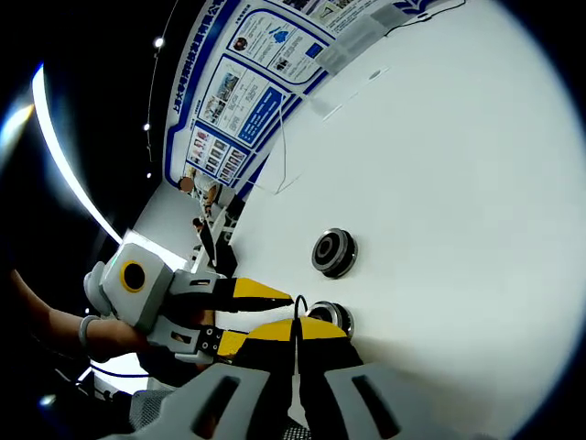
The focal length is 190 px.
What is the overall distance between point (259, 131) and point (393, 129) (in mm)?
2664

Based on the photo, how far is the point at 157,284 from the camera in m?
0.141

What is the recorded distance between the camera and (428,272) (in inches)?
3.87

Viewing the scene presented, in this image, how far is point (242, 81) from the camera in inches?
70.40

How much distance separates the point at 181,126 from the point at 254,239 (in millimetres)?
3235

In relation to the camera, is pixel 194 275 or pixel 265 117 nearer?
pixel 194 275

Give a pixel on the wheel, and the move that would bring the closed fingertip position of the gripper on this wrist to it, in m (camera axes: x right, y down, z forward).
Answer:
(331,315), offset (0.021, 0.001, 0.000)

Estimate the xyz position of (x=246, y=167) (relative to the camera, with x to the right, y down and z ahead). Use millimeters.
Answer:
(-854, -1018, 3147)

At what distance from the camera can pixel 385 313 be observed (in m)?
0.110

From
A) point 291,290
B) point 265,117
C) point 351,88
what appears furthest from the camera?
point 265,117

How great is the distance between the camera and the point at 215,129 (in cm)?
252.1

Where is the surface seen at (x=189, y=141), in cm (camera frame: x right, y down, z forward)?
(-186.3, -148.6, 278.9)

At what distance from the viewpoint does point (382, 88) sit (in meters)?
0.270

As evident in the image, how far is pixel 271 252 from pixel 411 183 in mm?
241

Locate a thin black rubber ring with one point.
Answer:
(300,302)

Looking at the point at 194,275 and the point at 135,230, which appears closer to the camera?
the point at 194,275

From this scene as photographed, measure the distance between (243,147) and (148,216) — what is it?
300.4cm

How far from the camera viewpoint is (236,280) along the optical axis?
0.491 feet

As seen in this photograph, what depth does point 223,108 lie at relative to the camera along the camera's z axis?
2172 millimetres
